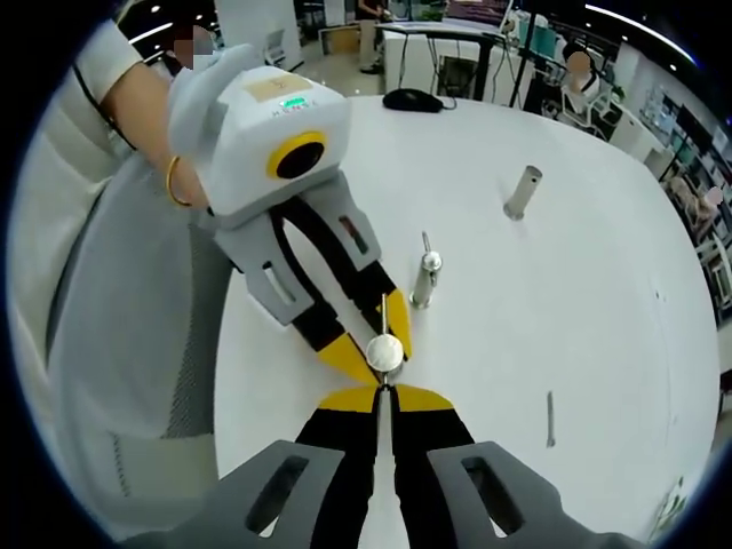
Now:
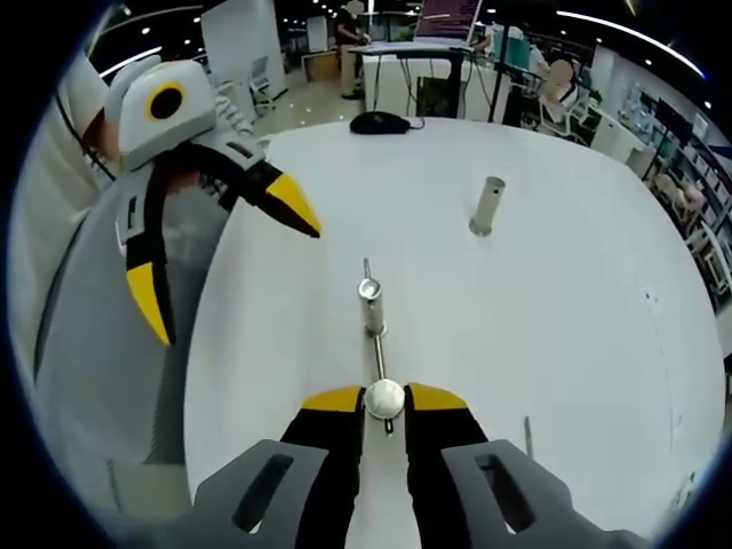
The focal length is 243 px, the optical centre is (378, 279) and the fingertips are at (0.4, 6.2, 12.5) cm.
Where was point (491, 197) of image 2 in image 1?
[528, 185]
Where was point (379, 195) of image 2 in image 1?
[418, 171]
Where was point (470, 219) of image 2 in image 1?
[504, 203]
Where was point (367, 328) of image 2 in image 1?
[413, 299]
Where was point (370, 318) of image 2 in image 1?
[421, 289]
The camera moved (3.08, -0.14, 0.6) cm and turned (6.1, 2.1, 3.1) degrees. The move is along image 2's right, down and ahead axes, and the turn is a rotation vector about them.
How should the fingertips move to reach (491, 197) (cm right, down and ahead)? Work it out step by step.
Match in image 1: (528, 185)
Lens distortion: too large to triangulate
Depth by eye ≈ 20.3 cm
Right of the camera ≈ 10.7 cm
Down from the camera ≈ -7.8 cm
From the fingertips = (right, down, depth) - fingertips = (10.7, -7.8, 20.3) - (0.4, 6.2, 12.5) = (10.3, -14.0, 7.8) cm
Is that point where the fingertips would close? no
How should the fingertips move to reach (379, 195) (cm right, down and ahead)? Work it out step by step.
Match in image 1: (418, 171)
Lens distortion: too large to triangulate
Depth by eye ≈ 28.2 cm
Right of the camera ≈ 0.1 cm
Down from the camera ≈ -10.3 cm
From the fingertips = (right, down, depth) - fingertips = (0.1, -10.3, 28.2) - (0.4, 6.2, 12.5) = (-0.3, -16.5, 15.7) cm
Is that point where the fingertips would close? no
